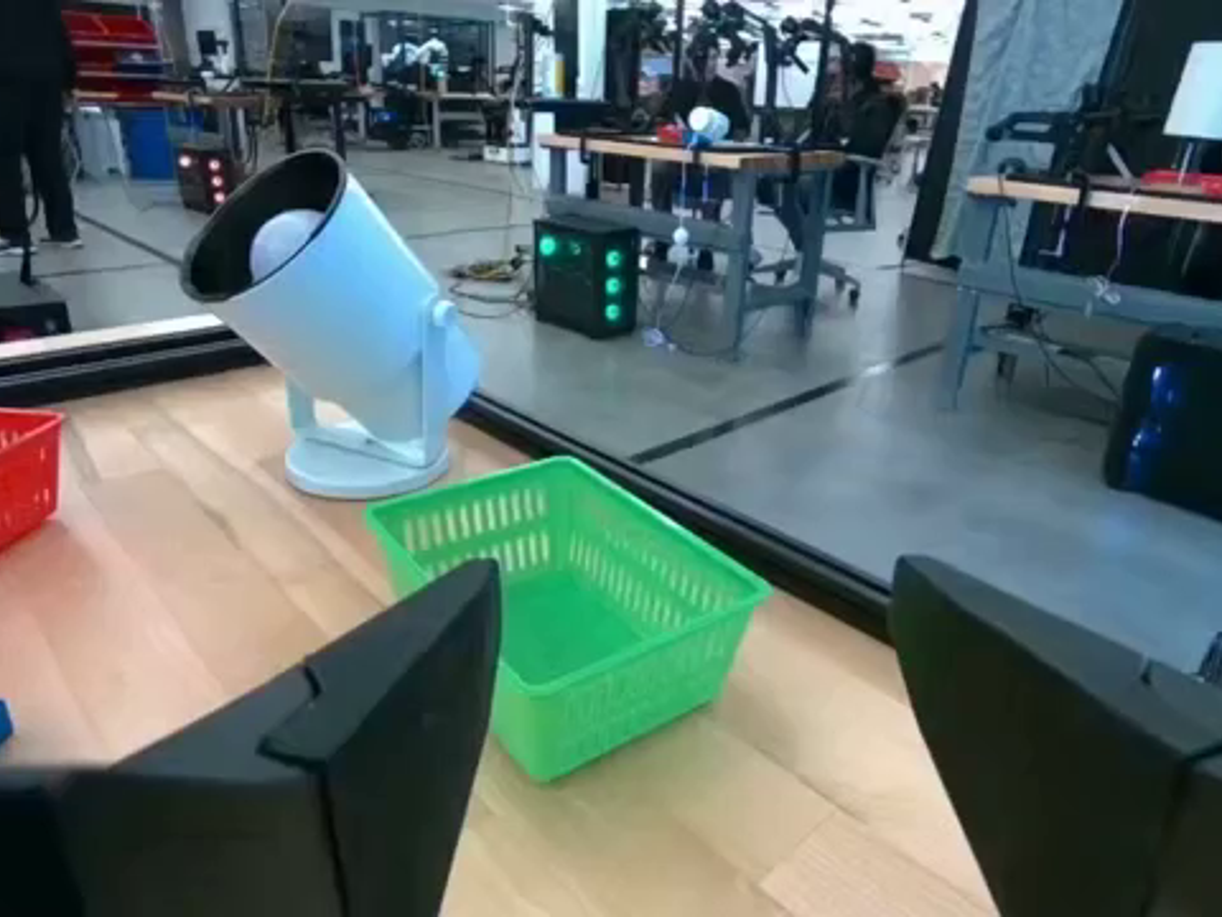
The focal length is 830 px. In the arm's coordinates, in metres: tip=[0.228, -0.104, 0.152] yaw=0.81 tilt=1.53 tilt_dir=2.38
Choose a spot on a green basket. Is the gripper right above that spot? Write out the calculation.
Green basket: at (627, 602)
Where the gripper would land: below the picture
Error right in the picture ≈ -0.008 m
Error up in the picture ≈ 0.239 m
Picture right, in the arm's axes = (cos(yaw), sin(yaw)) = (cos(0.81), sin(0.81)) = (0.689, 0.724)
Picture up, in the arm's axes = (-sin(yaw), cos(yaw)) = (-0.724, 0.689)
Move = error right × picture right + error up × picture up = -0.008 × (0.689, 0.724) + 0.239 × (-0.724, 0.689) = (-0.179, 0.159) m
Target = tip + move = (0.228, -0.104) + (-0.179, 0.159) = (0.049, 0.055) m
Length of the move = √((-0.179)² + 0.159²) = 0.239 m
Lined up (within 0.02 m)? 0.239 ≥ 0.02, so no
